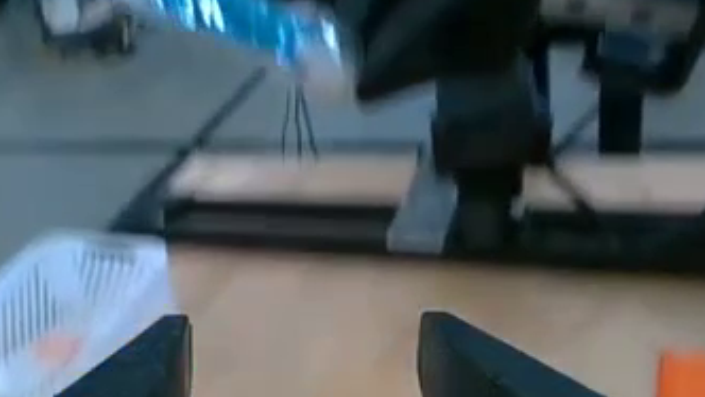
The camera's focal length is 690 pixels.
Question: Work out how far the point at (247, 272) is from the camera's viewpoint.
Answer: I'd estimate 65.0 centimeters.

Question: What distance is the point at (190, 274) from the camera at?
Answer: About 66.1 centimeters from the camera.

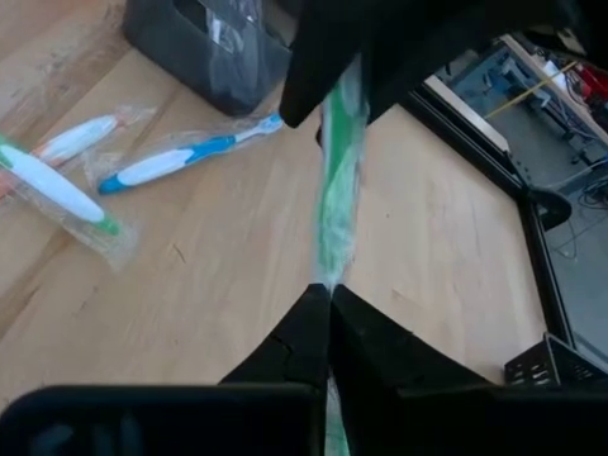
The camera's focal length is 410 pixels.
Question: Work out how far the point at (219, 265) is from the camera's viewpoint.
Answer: I'd estimate 26.4 centimeters.

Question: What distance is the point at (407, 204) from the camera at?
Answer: About 45.0 centimeters from the camera.

